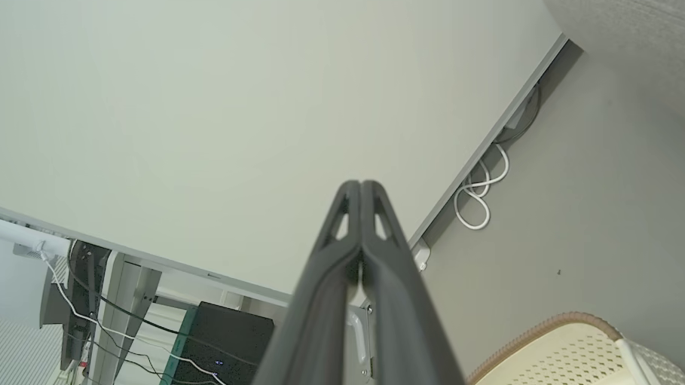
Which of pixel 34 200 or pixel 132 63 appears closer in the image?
pixel 132 63

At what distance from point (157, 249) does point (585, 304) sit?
0.910 meters

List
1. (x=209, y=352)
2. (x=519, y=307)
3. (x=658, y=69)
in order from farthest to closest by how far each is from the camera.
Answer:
(x=209, y=352), (x=519, y=307), (x=658, y=69)

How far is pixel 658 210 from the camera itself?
471mm

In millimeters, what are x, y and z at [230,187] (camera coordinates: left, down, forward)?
(250, -13, 833)

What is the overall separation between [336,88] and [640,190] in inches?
20.82

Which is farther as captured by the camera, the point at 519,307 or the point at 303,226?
the point at 303,226

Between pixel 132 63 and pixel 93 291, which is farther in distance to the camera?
pixel 93 291

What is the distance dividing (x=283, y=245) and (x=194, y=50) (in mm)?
491

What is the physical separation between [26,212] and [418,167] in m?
0.897

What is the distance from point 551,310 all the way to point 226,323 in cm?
199.9

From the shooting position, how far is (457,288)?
0.820 meters

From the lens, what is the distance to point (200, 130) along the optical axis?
751 mm

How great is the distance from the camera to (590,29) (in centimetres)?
29.9

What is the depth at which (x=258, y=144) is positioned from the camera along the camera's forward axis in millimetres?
772

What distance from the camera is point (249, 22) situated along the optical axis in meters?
0.635

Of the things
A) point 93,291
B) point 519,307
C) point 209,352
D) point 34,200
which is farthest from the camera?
point 209,352

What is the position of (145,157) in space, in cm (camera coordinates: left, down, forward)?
(41.0, -7.5, 78.3)

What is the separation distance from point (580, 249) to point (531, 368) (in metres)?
0.217

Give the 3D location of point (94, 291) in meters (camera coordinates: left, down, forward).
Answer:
(0.695, 0.278, 1.068)

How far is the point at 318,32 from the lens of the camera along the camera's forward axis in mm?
645

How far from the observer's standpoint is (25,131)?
745 mm

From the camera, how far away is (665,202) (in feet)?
1.530
